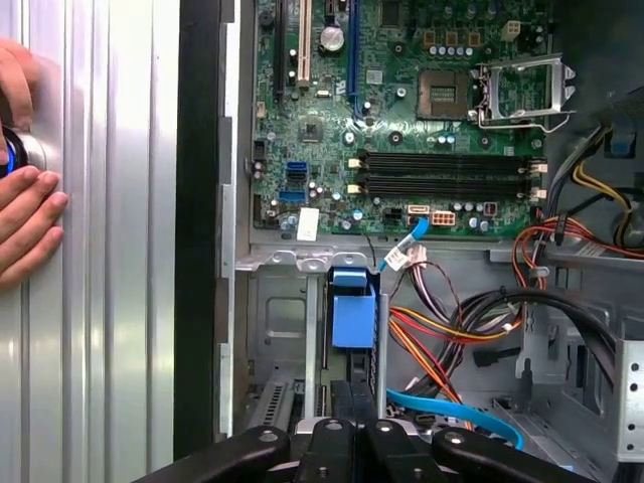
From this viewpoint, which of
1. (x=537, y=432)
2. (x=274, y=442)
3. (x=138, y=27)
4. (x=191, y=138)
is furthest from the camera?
(x=138, y=27)

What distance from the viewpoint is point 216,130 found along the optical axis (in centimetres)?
18.5

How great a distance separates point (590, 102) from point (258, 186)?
26.3 cm

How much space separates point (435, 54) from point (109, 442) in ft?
1.491

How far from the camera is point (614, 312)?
0.249 metres

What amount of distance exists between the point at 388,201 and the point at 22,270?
325mm

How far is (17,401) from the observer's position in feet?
1.202

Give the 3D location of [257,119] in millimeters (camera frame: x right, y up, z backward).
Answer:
(-55, 109, -339)

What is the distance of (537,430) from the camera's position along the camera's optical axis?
0.316 meters

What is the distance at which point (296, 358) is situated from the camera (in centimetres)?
36.1

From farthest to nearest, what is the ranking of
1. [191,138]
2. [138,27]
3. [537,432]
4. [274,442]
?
[138,27] → [537,432] → [191,138] → [274,442]

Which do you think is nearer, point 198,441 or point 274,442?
point 274,442

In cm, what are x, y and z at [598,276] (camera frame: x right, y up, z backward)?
(18.6, -2.0, -26.5)

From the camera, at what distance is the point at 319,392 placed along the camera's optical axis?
208mm

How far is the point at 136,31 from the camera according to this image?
0.352 metres

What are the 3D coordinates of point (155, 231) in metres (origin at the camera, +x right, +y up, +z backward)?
(-0.152, 0.013, -0.361)

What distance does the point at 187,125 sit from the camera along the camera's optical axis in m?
0.183

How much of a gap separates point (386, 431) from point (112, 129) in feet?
1.177

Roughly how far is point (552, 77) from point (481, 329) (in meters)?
0.211

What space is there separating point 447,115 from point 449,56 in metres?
0.049

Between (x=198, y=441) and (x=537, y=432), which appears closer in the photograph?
(x=198, y=441)

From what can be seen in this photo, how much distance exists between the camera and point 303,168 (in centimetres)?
33.5
